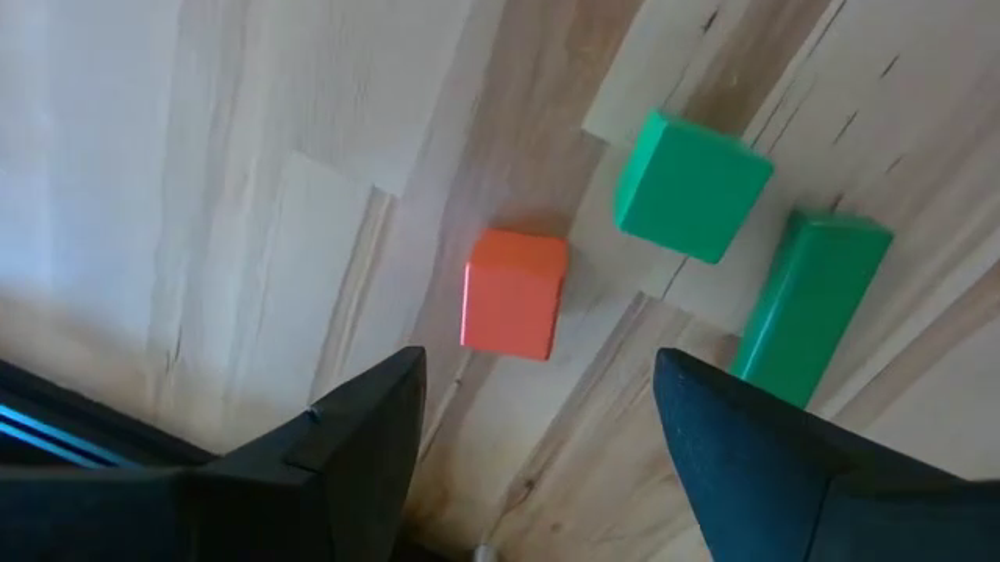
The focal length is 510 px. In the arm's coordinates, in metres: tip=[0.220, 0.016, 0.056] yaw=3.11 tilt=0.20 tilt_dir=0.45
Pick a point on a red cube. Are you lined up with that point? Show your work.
Red cube: at (513, 292)
Spot straight below the gripper: (568, 271)
Gap right in the image ≈ -0.017 m
Gap up in the image ≈ -0.006 m
Image right, in the arm's axes = (cos(yaw), sin(yaw)) = (cos(3.11), sin(3.11)) = (-1.000, 0.032)
Image up, in the arm's axes = (-sin(yaw), cos(yaw)) = (-0.032, -1.000)
Move = gap right × image right + gap up × image up = -0.017 × (-1.000, 0.032) + (-0.006) × (-0.032, -1.000) = (0.017, 0.005) m
New position = tip + move = (0.220, 0.016) + (0.017, 0.005) = (0.237, 0.021) m
Distance to move = √(0.017² + 0.005²) = 0.018 m
Lined up (within 0.02 m)? 0.018 < 0.02, so yes
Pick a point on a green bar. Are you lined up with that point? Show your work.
Green bar: at (813, 305)
Spot straight below the gripper: (568, 271)
Gap right in the image ≈ 0.075 m
Gap up in the image ≈ -0.008 m
Image right, in the arm's axes = (cos(yaw), sin(yaw)) = (cos(3.11), sin(3.11)) = (-1.000, 0.032)
Image up, in the arm's axes = (-sin(yaw), cos(yaw)) = (-0.032, -1.000)
Move = gap right × image right + gap up × image up = 0.075 × (-1.000, 0.032) + (-0.008) × (-0.032, -1.000) = (-0.075, 0.010) m
New position = tip + move = (0.220, 0.016) + (-0.075, 0.010) = (0.145, 0.026) m
Distance to move = √((-0.075)² + 0.010²) = 0.076 m
Lined up (within 0.02 m)? 0.076 ≥ 0.02, so no
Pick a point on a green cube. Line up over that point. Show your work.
Green cube: at (689, 184)
Spot straight below the gripper: (568, 271)
Gap right in the image ≈ 0.031 m
Gap up in the image ≈ 0.032 m
Image right, in the arm's axes = (cos(yaw), sin(yaw)) = (cos(3.11), sin(3.11)) = (-1.000, 0.032)
Image up, in the arm's axes = (-sin(yaw), cos(yaw)) = (-0.032, -1.000)
Move = gap right × image right + gap up × image up = 0.031 × (-1.000, 0.032) + 0.032 × (-0.032, -1.000) = (-0.032, -0.031) m
New position = tip + move = (0.220, 0.016) + (-0.032, -0.031) = (0.188, -0.015) m
Distance to move = √((-0.032)² + (-0.031)²) = 0.045 m
Lined up already (within 0.02 m)? 0.045 ≥ 0.02, so no
